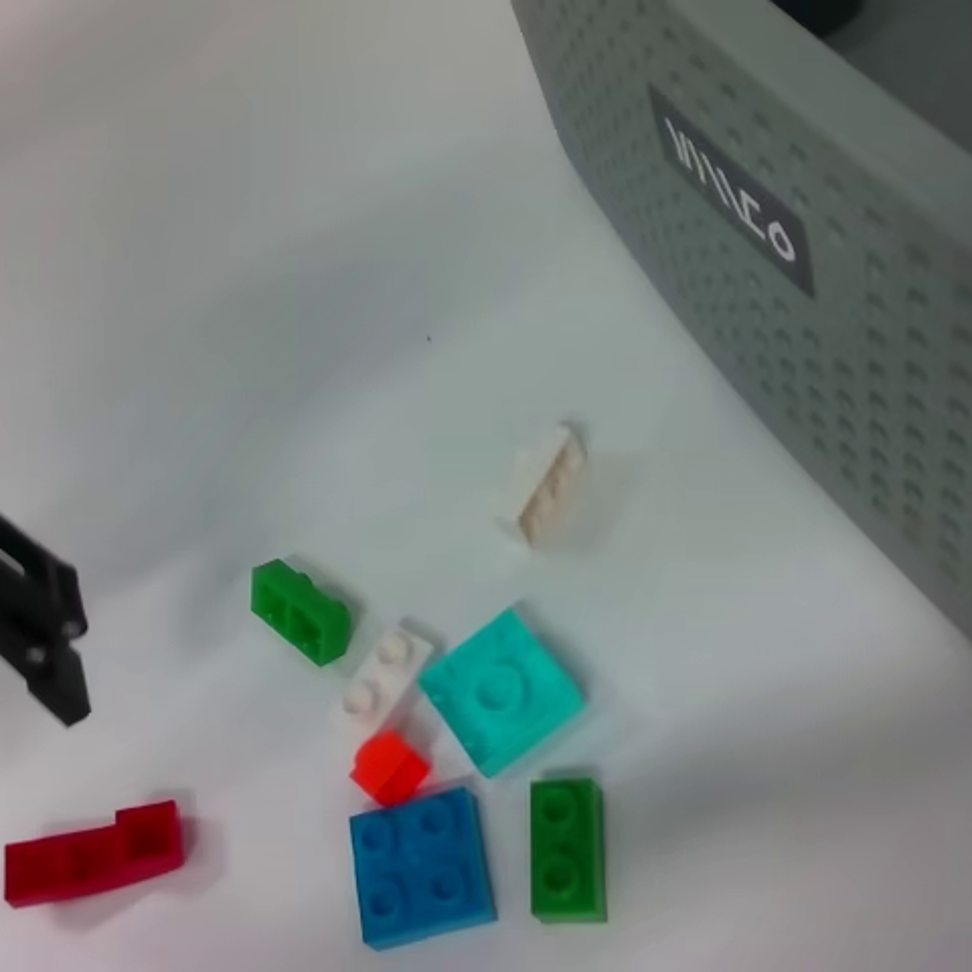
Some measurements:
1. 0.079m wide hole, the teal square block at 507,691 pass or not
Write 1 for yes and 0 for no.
1
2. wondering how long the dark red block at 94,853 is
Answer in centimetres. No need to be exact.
5cm
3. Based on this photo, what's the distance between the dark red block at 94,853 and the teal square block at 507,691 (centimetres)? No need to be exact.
12cm
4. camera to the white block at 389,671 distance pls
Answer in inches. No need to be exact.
13in
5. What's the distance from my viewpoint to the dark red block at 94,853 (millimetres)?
326mm
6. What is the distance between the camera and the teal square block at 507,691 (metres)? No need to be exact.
0.31m
